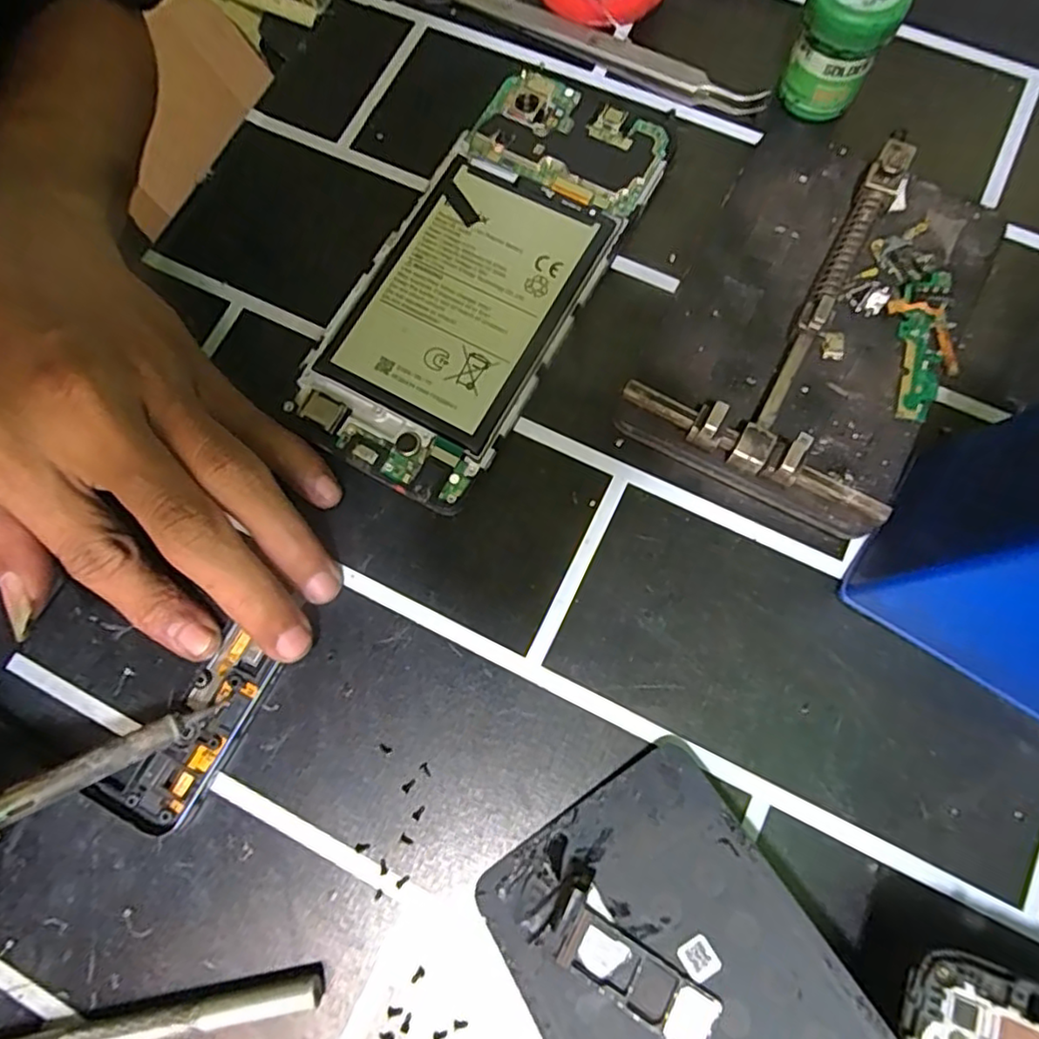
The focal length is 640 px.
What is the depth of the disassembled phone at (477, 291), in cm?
22.3
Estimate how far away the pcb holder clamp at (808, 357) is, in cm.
20.9
